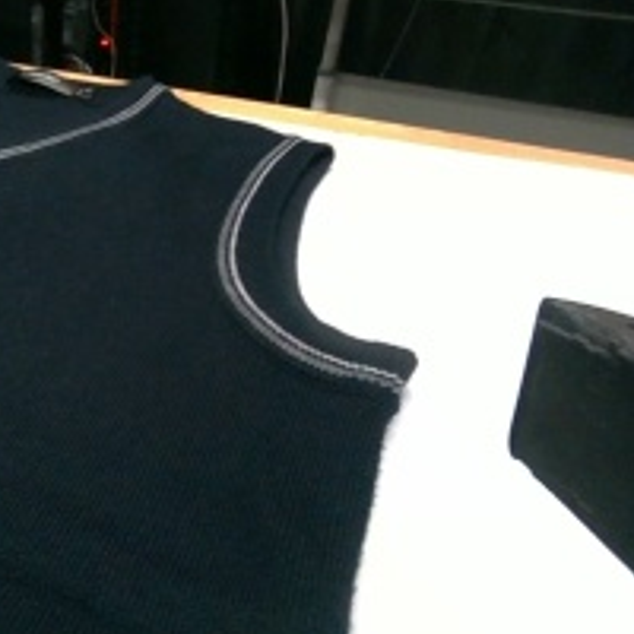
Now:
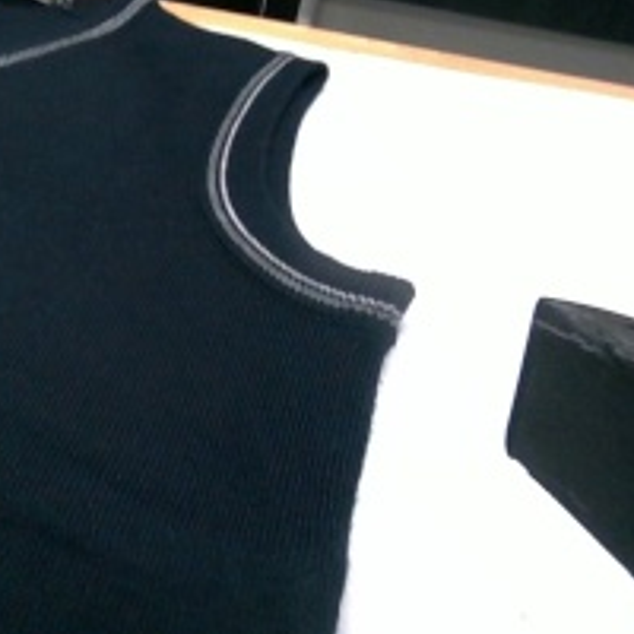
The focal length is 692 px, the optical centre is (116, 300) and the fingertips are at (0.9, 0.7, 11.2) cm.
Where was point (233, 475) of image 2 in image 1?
[238, 537]
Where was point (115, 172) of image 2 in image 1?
[130, 250]
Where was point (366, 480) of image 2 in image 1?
[369, 543]
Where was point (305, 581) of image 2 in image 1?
out of view
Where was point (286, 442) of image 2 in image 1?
[291, 505]
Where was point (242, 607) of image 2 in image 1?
out of view
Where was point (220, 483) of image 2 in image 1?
[226, 545]
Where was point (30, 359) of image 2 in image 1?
[46, 427]
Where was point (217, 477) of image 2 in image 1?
[223, 539]
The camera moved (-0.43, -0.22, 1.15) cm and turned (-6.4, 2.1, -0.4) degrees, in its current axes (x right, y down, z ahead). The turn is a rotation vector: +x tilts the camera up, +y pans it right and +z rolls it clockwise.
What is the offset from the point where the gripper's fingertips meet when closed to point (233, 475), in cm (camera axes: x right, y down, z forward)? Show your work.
Same point in image 1: (238, 537)
Lens distortion: small
Corrected for the turn = (238, 537) rotated by (6.4, -2.1, 0.4) degrees = (207, 453)
Shift in x = 207 - 233 = -26 px
Pixels from centre = 207 - 116 = 91 px
Depth = (focal length * move right - pixels from centre * move ahead) / shift = (692 * (-0.43) - 91 * 1.15) / (-26) = (-297.56 - 104.65) / (-26) = -402.21 / (-26) = 15.5 cm
Right of the camera = (x - centre x) * depth / focal length = (233 - 116) * 15.5 / 692 = 2.6 cm
Down from the camera = (y - centre y) * depth / focal length = (475 - 300) * 15.5 / 692 = 3.9 cm
From the fingertips = (right, down, depth) - fingertips = (2.6, 3.9, 15.5) - (0.9, 0.7, 11.2) = (1.7, 3.2, 4.3) cm
Between the fingers? no
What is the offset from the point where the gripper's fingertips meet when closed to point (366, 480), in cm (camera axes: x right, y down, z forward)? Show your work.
Same point in image 1: (369, 543)
Lens distortion: small
Corrected for the turn = (369, 543) rotated by (6.4, -2.1, 0.4) degrees = (332, 458)
Shift in x = 332 - 366 = -34 px
Pixels from centre = 332 - 116 = 216 px
Depth = (focal length * move right - pixels from centre * move ahead) / shift = (692 * (-0.43) - 216 * 1.15) / (-34) = (-297.56 - 248.4) / (-34) = -545.96 / (-34) = 16.1 cm
Right of the camera = (x - centre x) * depth / focal length = (366 - 116) * 16.1 / 692 = 5.8 cm
Down from the camera = (y - centre y) * depth / focal length = (480 - 300) * 16.1 / 692 = 4.2 cm
From the fingertips = (right, down, depth) - fingertips = (5.8, 4.2, 16.1) - (0.9, 0.7, 11.2) = (4.9, 3.5, 4.9) cm
Between the fingers? no
